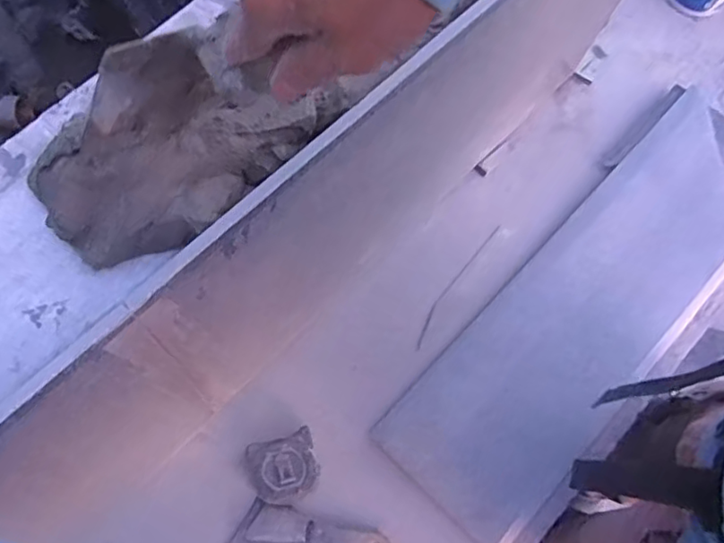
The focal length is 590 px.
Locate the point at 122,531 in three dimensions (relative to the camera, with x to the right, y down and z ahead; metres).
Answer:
(-0.291, 0.316, 0.674)

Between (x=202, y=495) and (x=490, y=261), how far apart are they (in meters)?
0.53

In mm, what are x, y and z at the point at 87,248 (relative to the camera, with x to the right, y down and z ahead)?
(-187, -16, 384)

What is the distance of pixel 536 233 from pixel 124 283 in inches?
26.92

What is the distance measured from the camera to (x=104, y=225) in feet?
1.25

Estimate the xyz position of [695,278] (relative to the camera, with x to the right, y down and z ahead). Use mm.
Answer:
(475, 12, 896)

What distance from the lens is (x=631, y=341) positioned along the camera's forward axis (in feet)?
2.75

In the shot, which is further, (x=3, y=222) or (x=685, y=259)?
(x=685, y=259)

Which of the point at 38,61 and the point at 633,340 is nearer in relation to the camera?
the point at 633,340

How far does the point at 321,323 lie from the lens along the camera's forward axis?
31.61 inches

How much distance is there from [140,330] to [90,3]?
1863 millimetres

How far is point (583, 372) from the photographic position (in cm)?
80.3

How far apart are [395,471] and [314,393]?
144 mm

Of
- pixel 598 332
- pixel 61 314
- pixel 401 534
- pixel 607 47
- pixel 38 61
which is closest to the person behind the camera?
pixel 61 314

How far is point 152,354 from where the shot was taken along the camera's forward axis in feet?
1.39

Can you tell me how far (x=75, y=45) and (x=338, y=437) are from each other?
65.41 inches

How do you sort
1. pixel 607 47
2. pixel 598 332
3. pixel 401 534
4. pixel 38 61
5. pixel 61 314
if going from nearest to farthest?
pixel 61 314 → pixel 401 534 → pixel 598 332 → pixel 607 47 → pixel 38 61

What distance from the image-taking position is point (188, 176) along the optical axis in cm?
39.9

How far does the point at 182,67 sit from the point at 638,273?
0.74m

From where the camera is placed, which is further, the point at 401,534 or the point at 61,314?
the point at 401,534

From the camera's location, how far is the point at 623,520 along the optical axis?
2.210 feet

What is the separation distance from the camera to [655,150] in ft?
3.25

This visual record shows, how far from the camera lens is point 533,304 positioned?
84.9 centimetres
